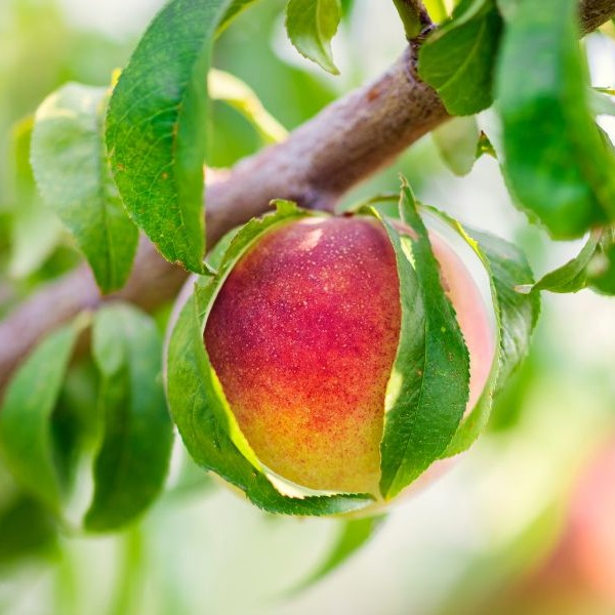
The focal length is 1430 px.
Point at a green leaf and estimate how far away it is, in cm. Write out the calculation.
Position in the image: (422, 362)
Endpoints: (404, 180), (407, 485)
Apparent span = √((407 - 404)² + (485 - 180)²) = 305 px
True span ≈ 6.5 cm
Depth = focal length · true span / apparent span = 1430 · 6.5 / 305 = 30.5 cm
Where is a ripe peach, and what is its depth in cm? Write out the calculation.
Position in the image: (323, 345)
Endpoints: (280, 475), (368, 218)
Apparent span = √((368 - 280)² + (475 - 218)²) = 272 px
True span ≈ 6.1 cm
Depth = focal length · true span / apparent span = 1430 · 6.1 / 272 = 32.1 cm
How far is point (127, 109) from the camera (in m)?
0.301
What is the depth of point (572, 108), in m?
0.251
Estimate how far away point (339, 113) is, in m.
0.354
